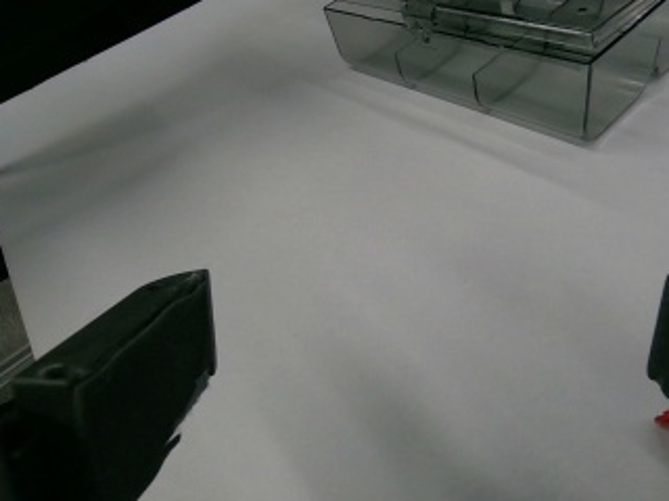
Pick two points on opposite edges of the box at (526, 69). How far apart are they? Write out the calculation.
True span ≈ 18.2 cm
Edges: (358, 69), (667, 69)
Span in pixels = 667 - 358 = 309 px
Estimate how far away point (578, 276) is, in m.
0.167
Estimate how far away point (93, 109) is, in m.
0.404
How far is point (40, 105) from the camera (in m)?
0.452
